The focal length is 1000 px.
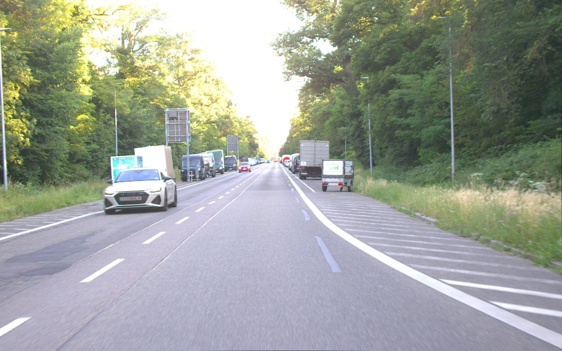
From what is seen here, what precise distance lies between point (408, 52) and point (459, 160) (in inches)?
664

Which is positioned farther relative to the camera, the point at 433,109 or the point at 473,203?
the point at 433,109

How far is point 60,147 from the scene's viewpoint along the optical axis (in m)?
60.7

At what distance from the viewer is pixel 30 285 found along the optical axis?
12685mm

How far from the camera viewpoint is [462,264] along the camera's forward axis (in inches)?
586

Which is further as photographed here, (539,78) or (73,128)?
(73,128)

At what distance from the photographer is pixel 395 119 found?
2616 inches

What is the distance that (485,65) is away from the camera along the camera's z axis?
48559 mm

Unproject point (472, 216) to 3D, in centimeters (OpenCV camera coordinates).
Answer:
(424, 97, 2195)

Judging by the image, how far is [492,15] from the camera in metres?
43.8

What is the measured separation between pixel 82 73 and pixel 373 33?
20882mm

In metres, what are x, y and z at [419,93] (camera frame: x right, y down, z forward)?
(8.27, -4.58, 58.84)

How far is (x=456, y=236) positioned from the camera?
20432 mm

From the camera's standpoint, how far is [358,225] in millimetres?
23953

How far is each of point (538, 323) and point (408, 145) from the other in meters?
64.6

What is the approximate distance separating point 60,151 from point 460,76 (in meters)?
24.8

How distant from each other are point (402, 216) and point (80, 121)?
128ft

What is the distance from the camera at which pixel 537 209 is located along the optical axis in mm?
17375

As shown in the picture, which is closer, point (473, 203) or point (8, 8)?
point (473, 203)

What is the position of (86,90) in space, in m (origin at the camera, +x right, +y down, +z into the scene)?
(-12.84, -5.43, 66.95)

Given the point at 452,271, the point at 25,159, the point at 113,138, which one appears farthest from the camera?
the point at 113,138

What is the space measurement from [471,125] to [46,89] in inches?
1002

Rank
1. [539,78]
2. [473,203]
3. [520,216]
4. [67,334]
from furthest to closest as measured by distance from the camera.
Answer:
1. [539,78]
2. [473,203]
3. [520,216]
4. [67,334]
